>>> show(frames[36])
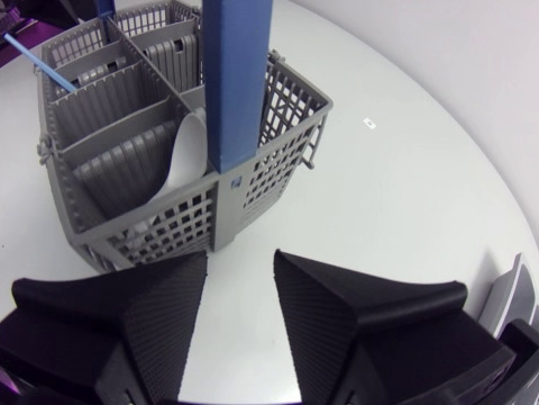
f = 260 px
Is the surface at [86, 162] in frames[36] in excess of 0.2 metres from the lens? Nope.
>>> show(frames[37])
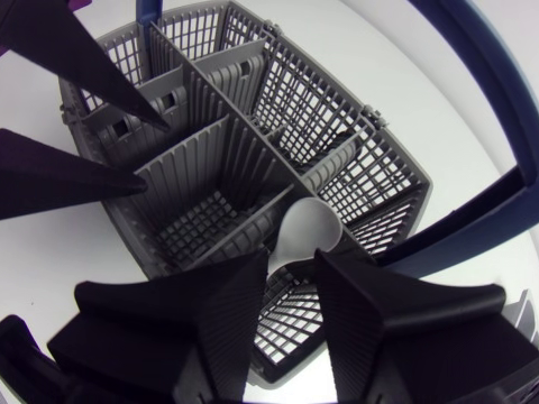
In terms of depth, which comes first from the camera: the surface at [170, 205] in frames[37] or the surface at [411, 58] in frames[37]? The surface at [170, 205] in frames[37].
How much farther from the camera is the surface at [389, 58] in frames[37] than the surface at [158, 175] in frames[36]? 0.247 metres.
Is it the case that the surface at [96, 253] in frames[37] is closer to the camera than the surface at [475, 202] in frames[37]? Nope.
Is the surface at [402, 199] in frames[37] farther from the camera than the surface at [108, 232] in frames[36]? Yep.
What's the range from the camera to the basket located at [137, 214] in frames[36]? 0.081 metres.
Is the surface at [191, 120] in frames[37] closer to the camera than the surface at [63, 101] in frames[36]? Nope.
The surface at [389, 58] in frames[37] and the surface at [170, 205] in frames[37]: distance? 0.474 metres.
